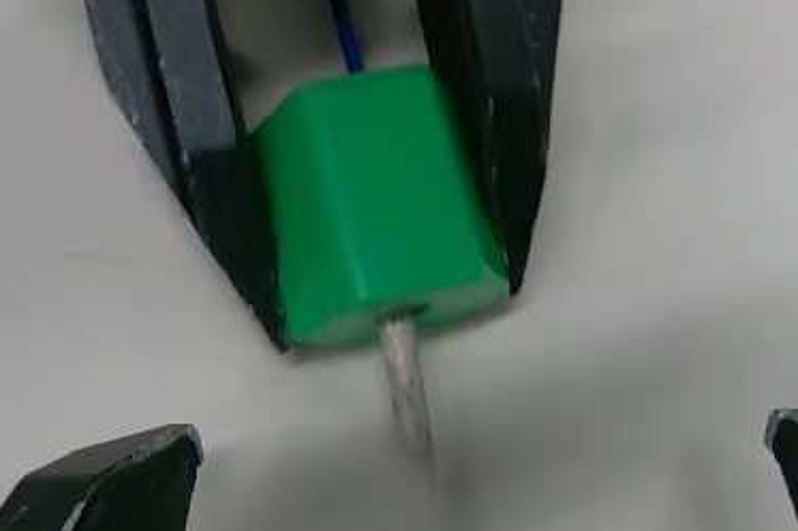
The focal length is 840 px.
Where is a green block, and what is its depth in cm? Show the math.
Position in the image: (379, 219)
Opposite edges: (352, 75), (400, 312)
Size in pixels = sqrt((400 - 352)^2 + (312 - 75)^2) = 242 px
True size ≈ 3.1 cm
Distance from the camera = focal length * true size / size in pixels = 840 * 3.1 / 242 = 10.8 cm
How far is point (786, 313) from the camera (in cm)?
13.4
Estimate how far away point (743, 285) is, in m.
0.134
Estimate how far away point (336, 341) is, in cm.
12.1
